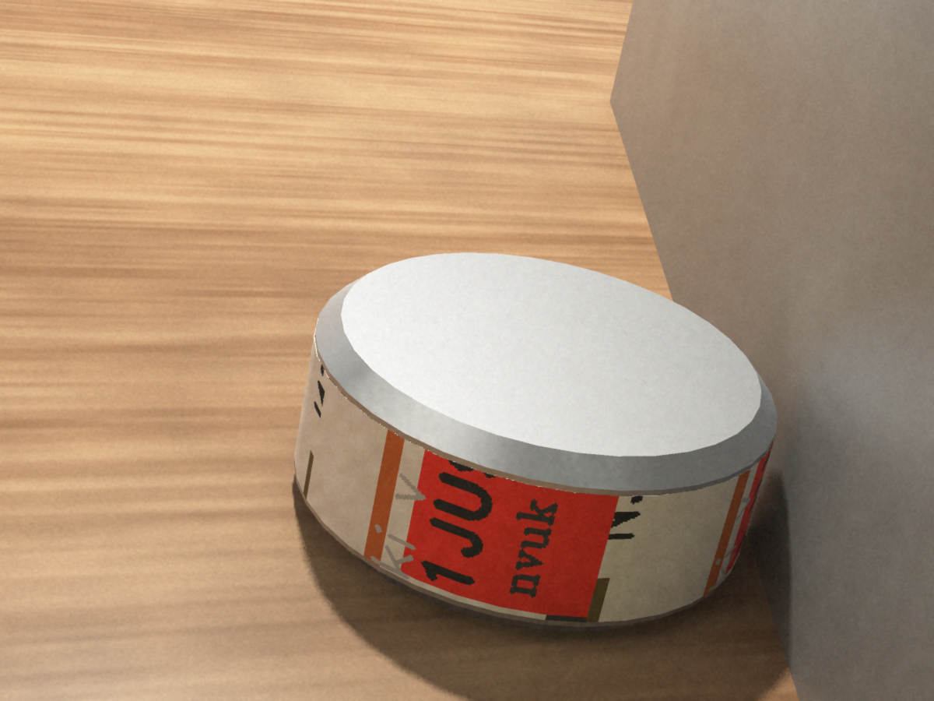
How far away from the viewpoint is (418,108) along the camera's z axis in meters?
0.52

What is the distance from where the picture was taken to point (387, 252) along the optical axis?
16.54 inches

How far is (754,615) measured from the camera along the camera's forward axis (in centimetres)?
30.6

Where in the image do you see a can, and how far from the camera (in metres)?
[531, 440], 0.275 metres

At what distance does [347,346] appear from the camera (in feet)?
0.96

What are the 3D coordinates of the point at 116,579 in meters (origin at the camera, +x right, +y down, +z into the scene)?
(-0.057, 0.038, 0.280)

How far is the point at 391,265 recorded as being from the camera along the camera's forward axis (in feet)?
1.07

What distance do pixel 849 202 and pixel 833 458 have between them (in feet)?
0.15

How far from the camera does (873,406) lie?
273mm

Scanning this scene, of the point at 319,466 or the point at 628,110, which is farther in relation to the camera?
the point at 628,110

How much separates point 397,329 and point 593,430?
4.2 centimetres

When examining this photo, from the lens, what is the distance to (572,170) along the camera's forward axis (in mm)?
499

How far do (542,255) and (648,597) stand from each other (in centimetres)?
16.3

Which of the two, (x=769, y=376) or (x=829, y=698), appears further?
(x=769, y=376)

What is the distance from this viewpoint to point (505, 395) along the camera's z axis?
28.8cm

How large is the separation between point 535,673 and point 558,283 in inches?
3.38

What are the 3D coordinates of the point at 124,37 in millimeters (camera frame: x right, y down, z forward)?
(-106, -97, 529)

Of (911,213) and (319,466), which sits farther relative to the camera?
(319,466)
